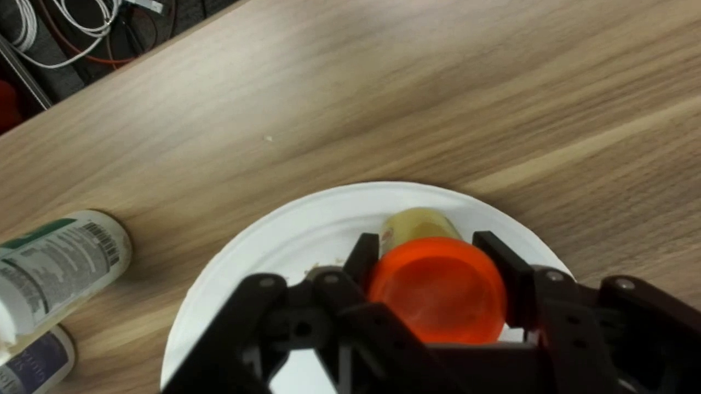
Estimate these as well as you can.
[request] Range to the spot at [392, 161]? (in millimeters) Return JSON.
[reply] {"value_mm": 197}
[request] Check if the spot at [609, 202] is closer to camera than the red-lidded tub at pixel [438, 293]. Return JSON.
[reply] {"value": false}
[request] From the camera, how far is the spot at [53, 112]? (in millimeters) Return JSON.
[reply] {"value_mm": 202}
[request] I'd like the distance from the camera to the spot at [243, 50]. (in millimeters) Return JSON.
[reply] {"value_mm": 187}
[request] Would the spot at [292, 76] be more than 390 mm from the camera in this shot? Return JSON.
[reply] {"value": false}
